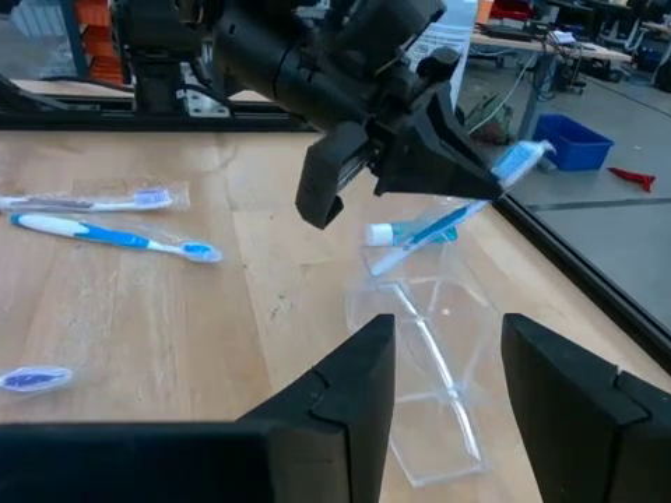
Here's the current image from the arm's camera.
Q: fingertips to the toothbrushing station seen at x=424, y=356 under 30 cm?
A: Yes.
